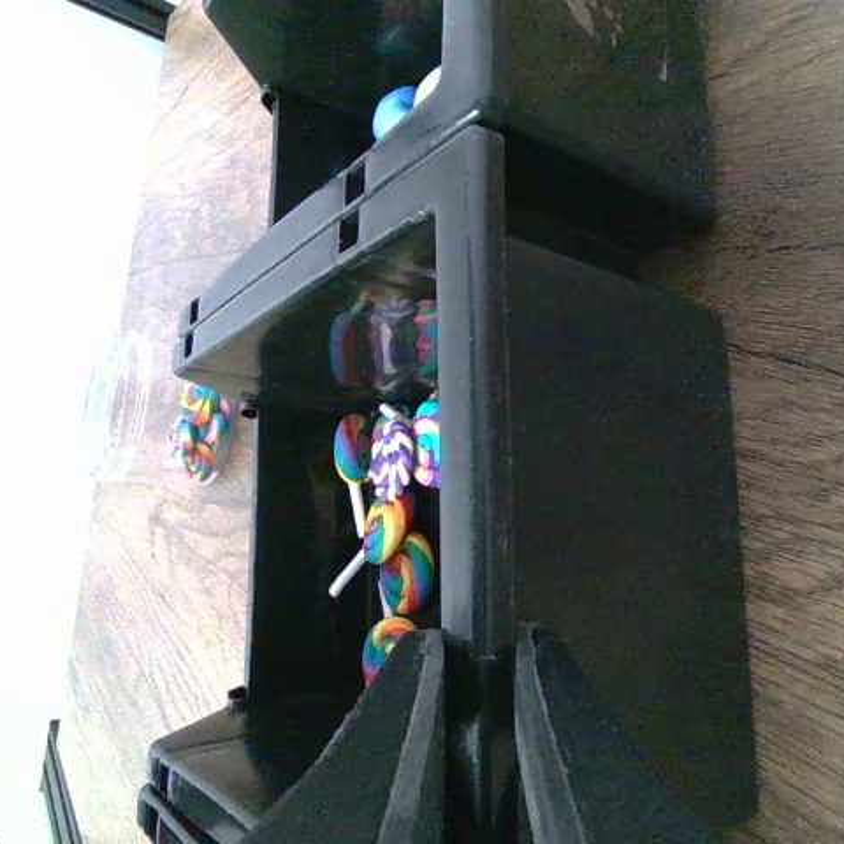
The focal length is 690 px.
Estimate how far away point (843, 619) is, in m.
0.123
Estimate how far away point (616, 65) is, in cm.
13.1
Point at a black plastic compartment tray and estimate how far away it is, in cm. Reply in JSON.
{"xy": [588, 509], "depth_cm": 10.7}
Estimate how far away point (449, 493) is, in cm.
9.1
